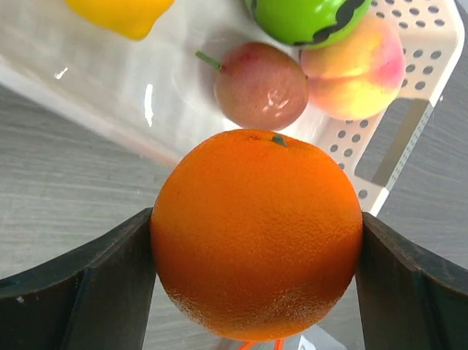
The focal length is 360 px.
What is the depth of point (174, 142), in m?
0.253
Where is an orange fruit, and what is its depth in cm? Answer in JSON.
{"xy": [257, 223], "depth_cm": 10.5}
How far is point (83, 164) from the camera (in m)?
0.221
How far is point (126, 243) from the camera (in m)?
0.107
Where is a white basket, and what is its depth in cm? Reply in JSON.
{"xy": [142, 94], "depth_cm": 23.1}
